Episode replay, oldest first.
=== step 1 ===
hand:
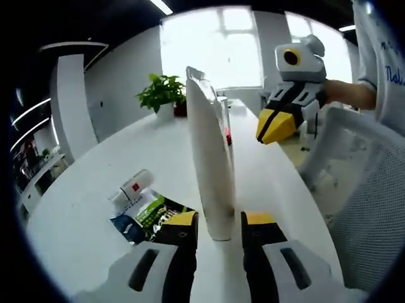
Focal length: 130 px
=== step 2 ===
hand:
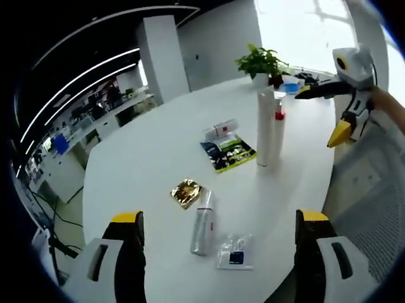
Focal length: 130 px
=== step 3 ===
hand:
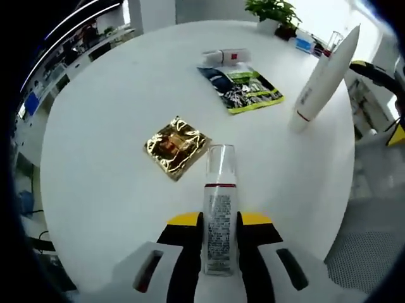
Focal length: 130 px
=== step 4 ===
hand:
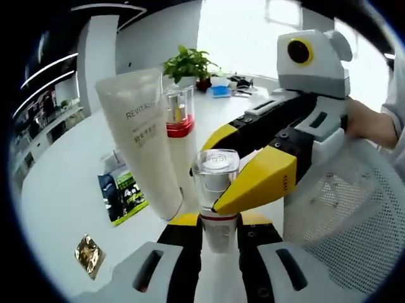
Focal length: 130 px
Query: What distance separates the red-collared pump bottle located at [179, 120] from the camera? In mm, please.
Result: 127mm
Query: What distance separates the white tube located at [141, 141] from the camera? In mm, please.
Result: 83mm
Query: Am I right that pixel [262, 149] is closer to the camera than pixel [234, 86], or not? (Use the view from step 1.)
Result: yep
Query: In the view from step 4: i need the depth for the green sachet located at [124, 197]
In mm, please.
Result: 191mm
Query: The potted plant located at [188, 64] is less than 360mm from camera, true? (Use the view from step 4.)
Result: nope
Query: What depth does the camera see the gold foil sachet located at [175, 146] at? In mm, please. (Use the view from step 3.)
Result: 155mm
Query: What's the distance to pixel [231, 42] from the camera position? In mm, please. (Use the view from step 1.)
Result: 1670mm
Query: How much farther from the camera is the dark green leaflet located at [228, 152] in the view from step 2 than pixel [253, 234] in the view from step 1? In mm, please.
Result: 292mm
